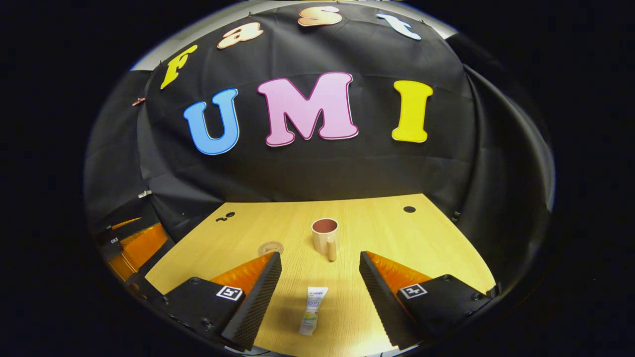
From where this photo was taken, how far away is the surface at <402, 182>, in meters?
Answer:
around 0.663 meters
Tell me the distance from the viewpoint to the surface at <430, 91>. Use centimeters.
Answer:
around 43.4 centimeters
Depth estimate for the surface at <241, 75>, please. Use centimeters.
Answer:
around 44.9 centimeters
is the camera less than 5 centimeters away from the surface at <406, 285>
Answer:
no
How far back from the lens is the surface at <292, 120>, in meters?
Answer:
around 0.554 meters
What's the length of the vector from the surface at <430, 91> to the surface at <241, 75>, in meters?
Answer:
around 0.788 meters
